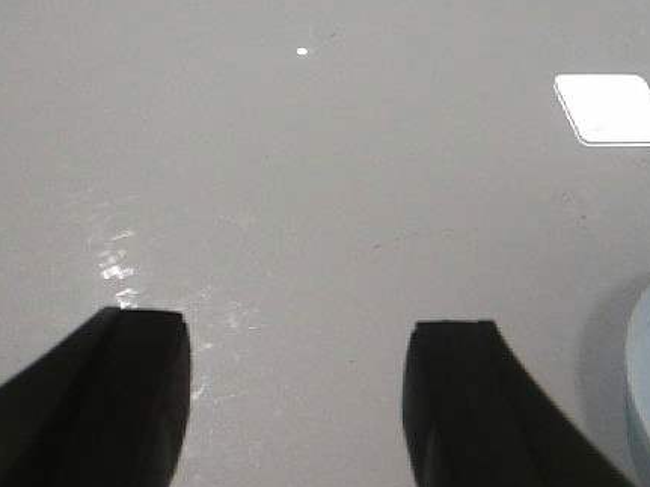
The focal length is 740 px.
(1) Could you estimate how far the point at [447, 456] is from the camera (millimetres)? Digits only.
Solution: 87
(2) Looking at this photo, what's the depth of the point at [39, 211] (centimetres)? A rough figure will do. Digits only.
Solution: 43
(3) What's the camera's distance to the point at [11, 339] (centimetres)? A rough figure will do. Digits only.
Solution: 37
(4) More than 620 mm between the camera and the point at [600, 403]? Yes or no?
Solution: no
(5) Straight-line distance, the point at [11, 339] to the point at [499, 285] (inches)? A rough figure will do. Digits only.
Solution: 10
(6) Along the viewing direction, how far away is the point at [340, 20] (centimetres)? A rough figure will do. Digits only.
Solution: 57
